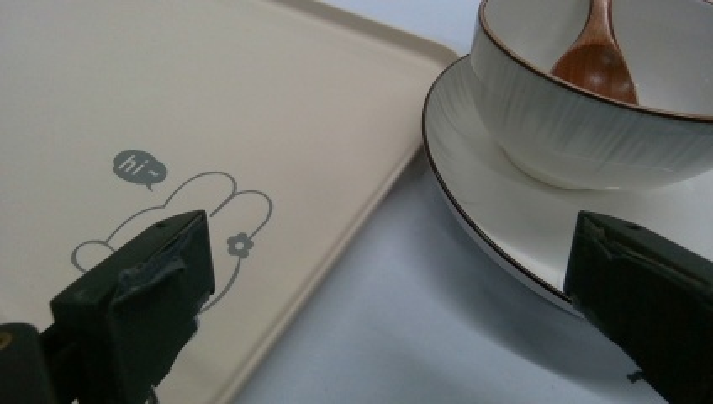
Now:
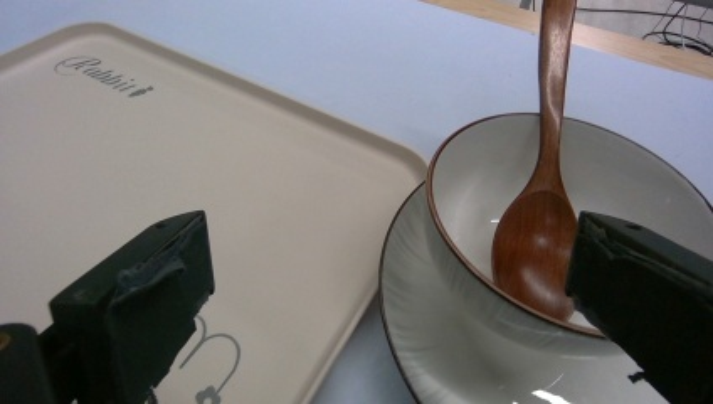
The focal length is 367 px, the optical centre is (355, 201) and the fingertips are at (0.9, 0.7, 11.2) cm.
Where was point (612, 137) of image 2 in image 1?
out of view
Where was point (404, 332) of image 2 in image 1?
[453, 186]
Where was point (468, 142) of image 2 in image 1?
out of view
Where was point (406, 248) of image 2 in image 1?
[444, 117]
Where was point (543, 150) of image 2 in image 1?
[594, 4]
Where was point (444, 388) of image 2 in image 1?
[496, 237]
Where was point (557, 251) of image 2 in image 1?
[610, 88]
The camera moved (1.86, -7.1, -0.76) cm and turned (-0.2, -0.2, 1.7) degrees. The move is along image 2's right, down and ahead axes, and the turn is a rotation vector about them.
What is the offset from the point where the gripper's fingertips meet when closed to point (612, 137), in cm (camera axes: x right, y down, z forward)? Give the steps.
Same point in image 1: out of view, so can't triangulate
Depth ≈ 17.6 cm
Right of the camera ≈ 12.5 cm
Down from the camera ≈ -3.1 cm
From the fingertips = (right, down, depth) − fingertips = (12.5, -3.1, 17.6) − (0.9, 0.7, 11.2) = (11.6, -3.8, 6.4) cm
Between the fingers? no
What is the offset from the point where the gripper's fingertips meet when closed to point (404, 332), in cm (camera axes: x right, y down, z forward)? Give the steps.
Same point in image 1: (453, 186)
Lens distortion: small
Corrected for the turn = (453, 186) rotated by (0.2, 0.2, -1.7) degrees = (454, 182)
Parallax in y = 182 − 332 = -150 px
Pixels from centre = 182 − 201 = -19 px
Depth = (focal length × move down − pixels from centre × move ahead) ÷ parallax = (367 × (-7.1) − (-19) × (-0.76)) ÷ (-150) = (-2605.7 − 14.44) ÷ (-150) = -2620.14 ÷ (-150) = 17.5 cm
Right of the camera = (x − centre x) × depth ÷ focal length = (404 − 355) × 17.5 ÷ 367 = 2.3 cm
Down from the camera = (y − centre y) × depth ÷ focal length = (332 − 201) × 17.5 ÷ 367 = 6.2 cm
From the fingertips = (right, down, depth) − fingertips = (2.3, 6.2, 17.5) − (0.9, 0.7, 11.2) = (1.4, 5.5, 6.3) cm
Between the fingers? no
